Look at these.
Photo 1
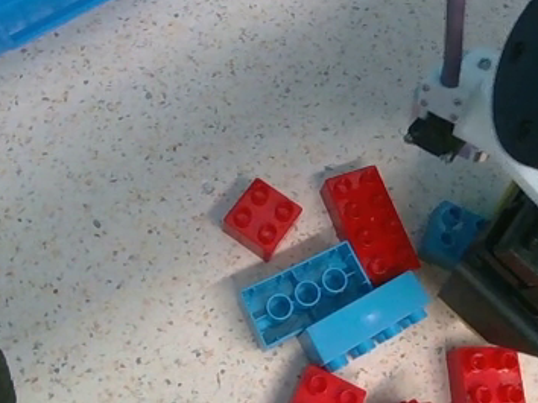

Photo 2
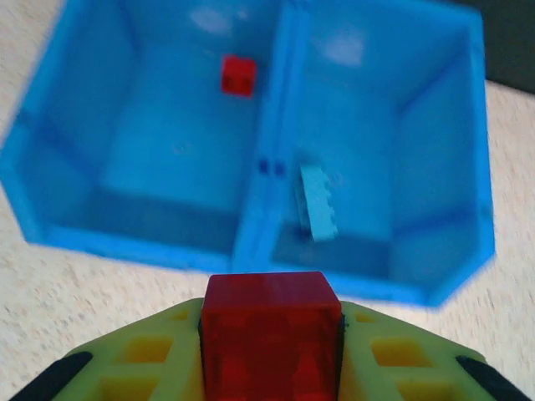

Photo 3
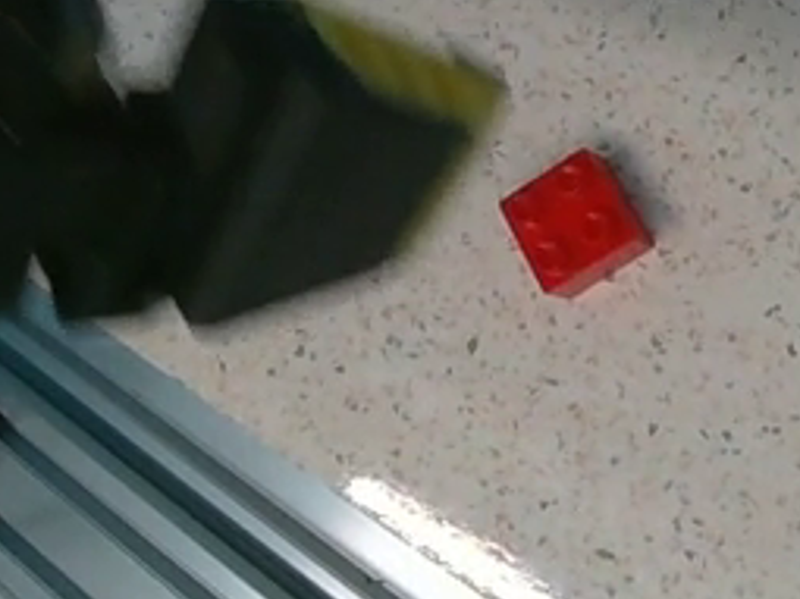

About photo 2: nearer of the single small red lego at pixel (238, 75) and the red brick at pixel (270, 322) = the red brick
